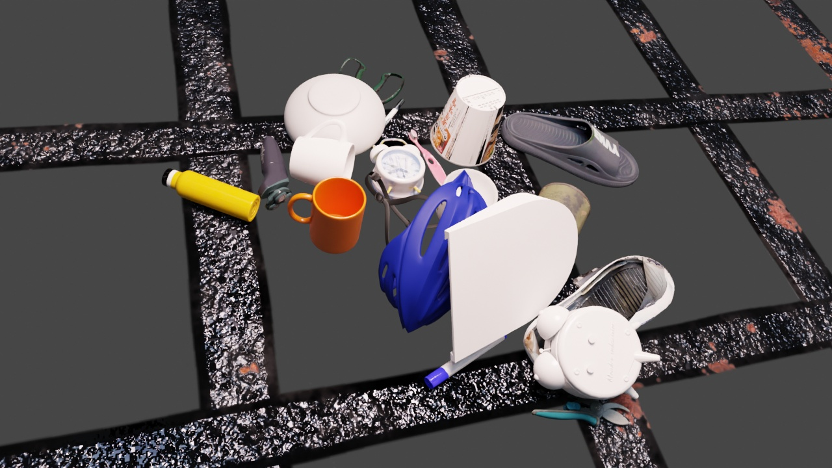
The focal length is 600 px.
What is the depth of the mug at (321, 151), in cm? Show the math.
Edge pixels: (290, 153), (356, 154)
Physical size ~ 10.5 cm
Size in the image = sqrt((356 - 290)**2 + (154 - 153)**2) = 66 px
Distance from the camera = focal length * physical size / size in the image = 600 * 10.5 / 66 = 95.5 cm
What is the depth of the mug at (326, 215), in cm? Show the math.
Edge pixels: (287, 206), (365, 206)
Physical size ~ 11.8 cm
Size in the image = 365 - 287 = 78 px
Distance from the camera = focal length * physical size / size in the image = 600 * 11.8 / 78 = 90.8 cm
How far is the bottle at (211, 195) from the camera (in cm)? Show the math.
Edge pixels: (162, 175), (257, 210)
Physical size ~ 15.4 cm
Size in the image = sqrt((257 - 162)**2 + (210 - 175)**2) = 101 px
Distance from the camera = focal length * physical size / size in the image = 600 * 15.4 / 101 = 91.5 cm
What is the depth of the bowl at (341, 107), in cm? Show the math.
Edge pixels: (283, 113), (385, 113)
Physical size ~ 17.5 cm
Size in the image = 385 - 283 = 102 px
Distance from the camera = focal length * physical size / size in the image = 600 * 17.5 / 102 = 102.9 cm
